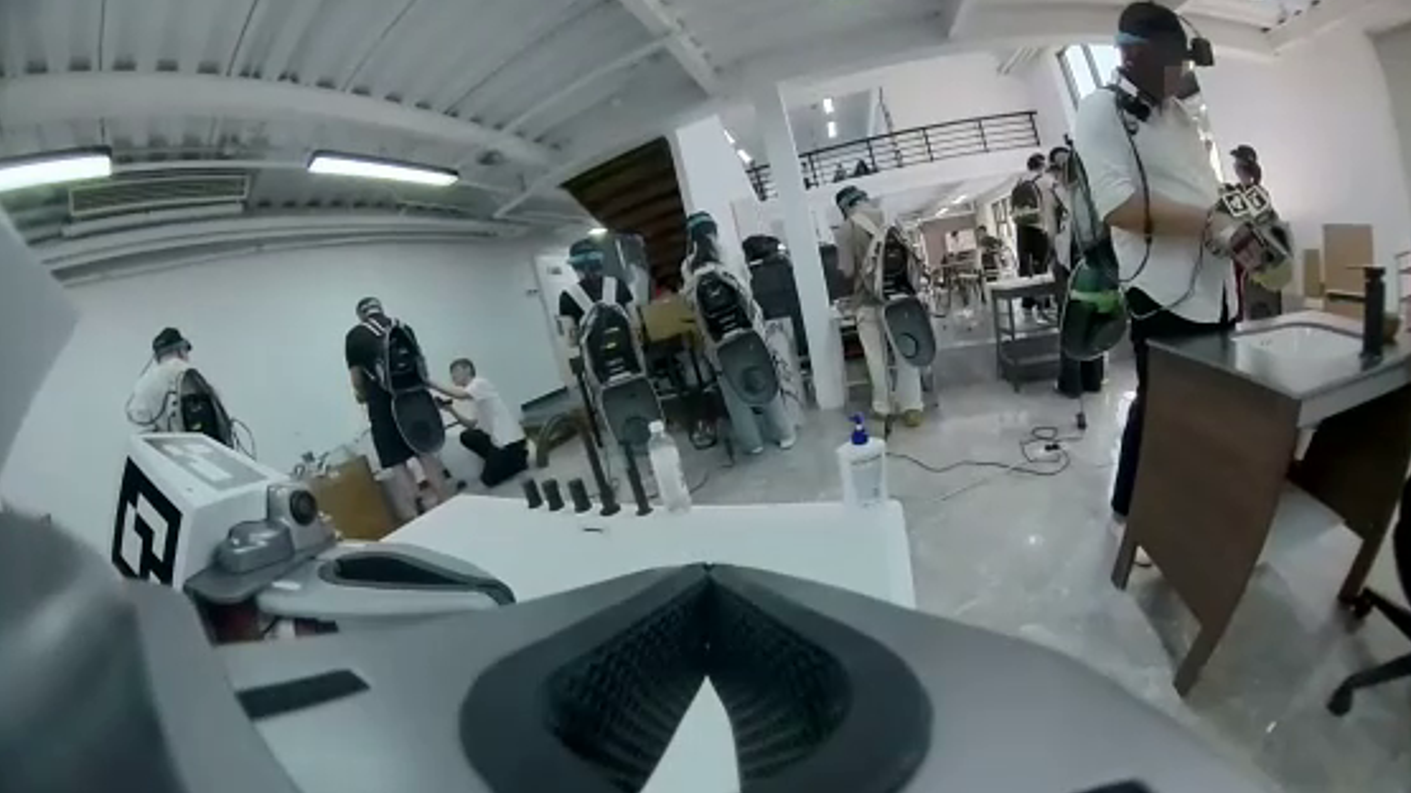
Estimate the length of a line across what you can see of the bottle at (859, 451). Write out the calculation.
Physical size ≈ 17.0 cm
Opposite edges: (855, 415), (867, 503)
Apparent size = √((867 - 855)² + (503 - 415)²) = 89 px
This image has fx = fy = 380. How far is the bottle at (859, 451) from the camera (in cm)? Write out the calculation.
Depth = focal length · physical size / apparent size = 380 · 17.0 / 89 = 72.6 cm
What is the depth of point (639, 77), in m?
2.418
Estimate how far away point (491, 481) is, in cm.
295.7
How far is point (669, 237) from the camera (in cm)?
441.8
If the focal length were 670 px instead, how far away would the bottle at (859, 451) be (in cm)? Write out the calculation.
Depth = focal length · physical size / apparent size = 670 · 17.0 / 89 = 128.0 cm
